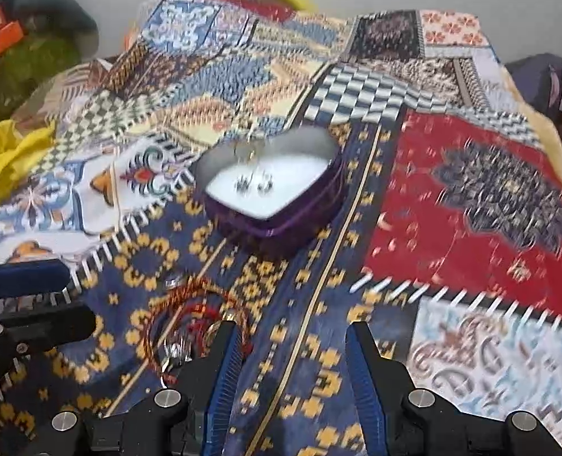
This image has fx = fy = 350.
Query: When you look at this photo, can you tell me which of the two, the point at (548, 304) or the point at (353, 344), is positioned farther away from the camera that took it?
(A) the point at (548, 304) (B) the point at (353, 344)
Result: (A)
Query: The point at (37, 212) — depth?
(A) 22.3 cm (B) 12.9 cm
Result: (A)
Query: Which is farther away in this picture, the point at (152, 407) or the point at (284, 381)?
(A) the point at (152, 407) (B) the point at (284, 381)
Result: (B)
Query: The point at (170, 147) vs the point at (299, 381): is the first one farther from the camera?
(A) No (B) Yes
Result: (B)
Query: distance from the point at (170, 147) to the point at (299, 381)?
(A) 22.2 cm (B) 10.7 cm
Result: (A)
